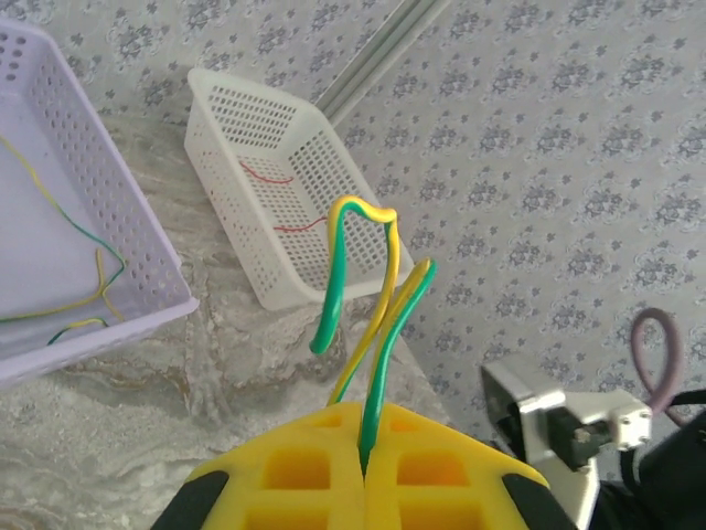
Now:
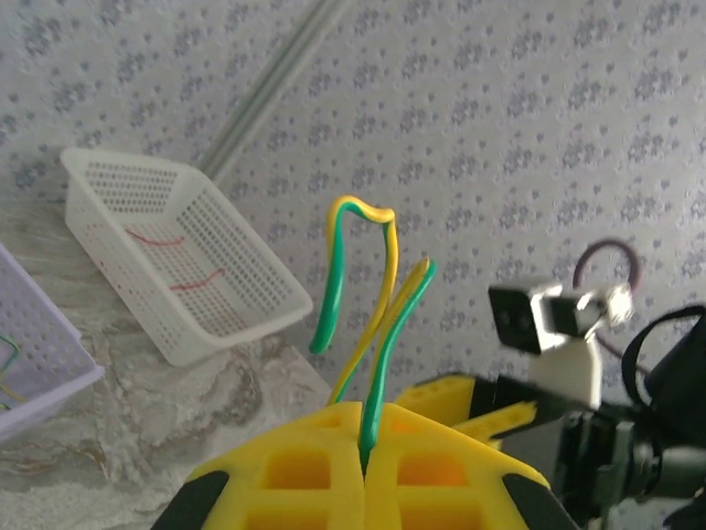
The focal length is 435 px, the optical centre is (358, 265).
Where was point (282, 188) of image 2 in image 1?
[402, 140]
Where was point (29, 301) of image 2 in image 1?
[139, 220]
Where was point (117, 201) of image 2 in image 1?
[234, 131]
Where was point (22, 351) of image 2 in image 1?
[128, 268]
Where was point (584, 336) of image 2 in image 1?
moved
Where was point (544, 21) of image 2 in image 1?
out of view
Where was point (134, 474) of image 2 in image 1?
[213, 411]
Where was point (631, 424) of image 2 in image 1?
moved
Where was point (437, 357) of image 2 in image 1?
[541, 354]
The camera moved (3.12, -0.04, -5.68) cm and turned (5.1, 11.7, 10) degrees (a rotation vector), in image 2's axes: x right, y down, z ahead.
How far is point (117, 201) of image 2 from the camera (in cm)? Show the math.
Same point in image 1: (234, 131)
Lens distortion: small
Corrected for the turn = (234, 131) rotated by (-5.1, -11.7, -10) degrees = (115, 195)
Disparity in y = 195 - 201 = -6 px, too small to triangulate
Depth ≈ 67.4 cm
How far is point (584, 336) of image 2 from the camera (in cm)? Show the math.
Same point in image 1: it moved, so can't triangulate
Depth ≈ 23.3 cm
